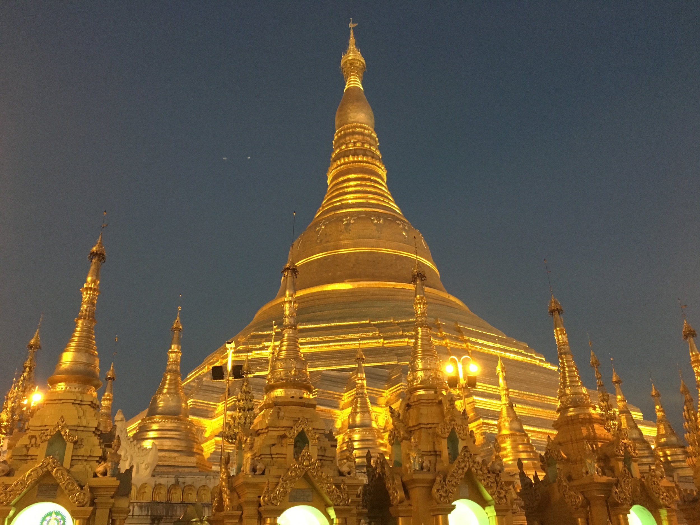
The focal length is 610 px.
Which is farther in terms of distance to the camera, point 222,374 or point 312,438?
point 222,374

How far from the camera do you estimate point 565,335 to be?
13477 millimetres

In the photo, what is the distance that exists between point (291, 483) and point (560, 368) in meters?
6.99

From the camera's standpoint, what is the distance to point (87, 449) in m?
9.35

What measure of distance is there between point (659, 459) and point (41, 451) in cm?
1256

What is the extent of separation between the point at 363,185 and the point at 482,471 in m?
32.6

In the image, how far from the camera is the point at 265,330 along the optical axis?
104 feet

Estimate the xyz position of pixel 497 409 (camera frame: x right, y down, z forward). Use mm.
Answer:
(5775, 5758, 23750)

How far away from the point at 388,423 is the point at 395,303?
12.3 meters

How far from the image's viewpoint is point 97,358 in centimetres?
1055

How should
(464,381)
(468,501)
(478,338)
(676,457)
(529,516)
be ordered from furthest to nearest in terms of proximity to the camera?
(478,338), (676,457), (464,381), (529,516), (468,501)

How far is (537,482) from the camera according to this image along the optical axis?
1152 centimetres

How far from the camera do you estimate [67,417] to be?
9531 mm

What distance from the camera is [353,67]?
49344mm

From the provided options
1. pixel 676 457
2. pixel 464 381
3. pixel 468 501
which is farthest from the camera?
pixel 676 457

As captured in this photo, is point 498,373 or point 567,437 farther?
point 498,373

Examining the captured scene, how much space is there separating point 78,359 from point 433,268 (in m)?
30.8

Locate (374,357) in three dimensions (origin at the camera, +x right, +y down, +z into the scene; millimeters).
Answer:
(1122, 4297, 27500)

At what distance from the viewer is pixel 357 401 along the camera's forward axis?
20.4m

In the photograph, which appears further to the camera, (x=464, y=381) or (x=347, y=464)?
(x=464, y=381)

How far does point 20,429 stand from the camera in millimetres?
14398

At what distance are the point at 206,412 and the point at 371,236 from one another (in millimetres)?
15874

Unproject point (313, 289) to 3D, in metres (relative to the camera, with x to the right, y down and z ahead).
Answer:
(-2.12, 1.58, 34.94)
